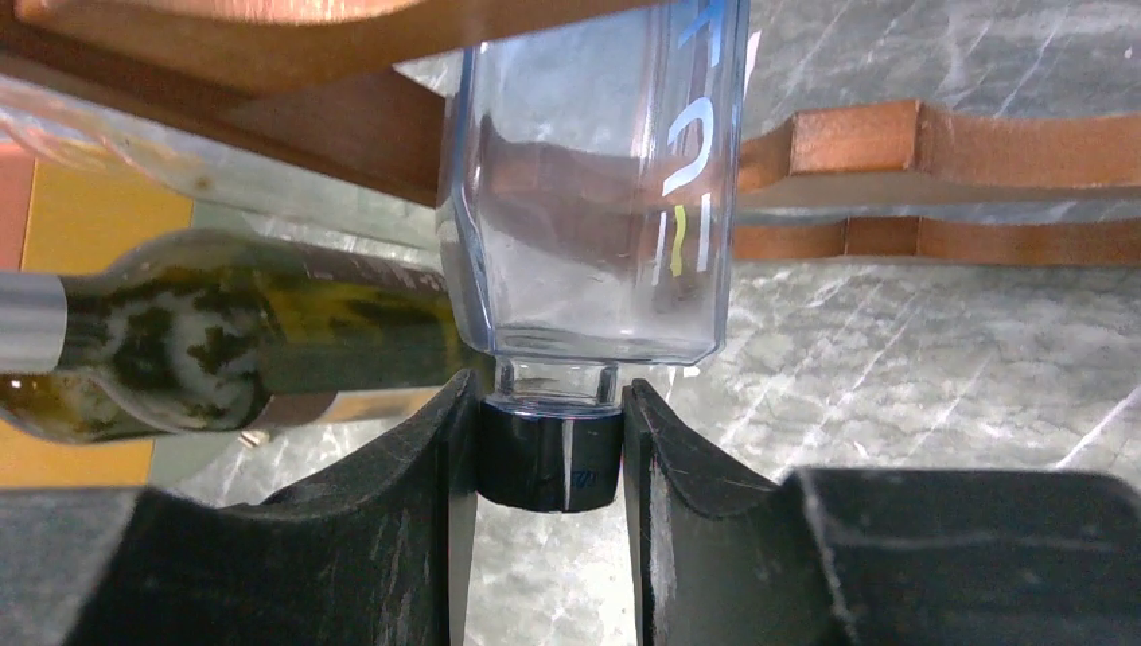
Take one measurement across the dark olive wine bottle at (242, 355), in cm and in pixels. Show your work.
Actual size: about 6.9 cm
Edges: (234, 234), (248, 428)
Size in pixels = sqrt((248 - 234)^2 + (428 - 234)^2) = 195 px
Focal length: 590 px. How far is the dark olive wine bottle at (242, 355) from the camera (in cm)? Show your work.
Depth = focal length * actual size / size in pixels = 590 * 6.9 / 195 = 20.9 cm
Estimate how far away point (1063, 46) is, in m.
0.232
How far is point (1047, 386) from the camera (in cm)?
22.7
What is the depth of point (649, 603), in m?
0.088
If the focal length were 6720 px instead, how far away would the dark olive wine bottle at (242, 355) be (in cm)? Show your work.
Depth = focal length * actual size / size in pixels = 6720 * 6.9 / 195 = 237.8 cm
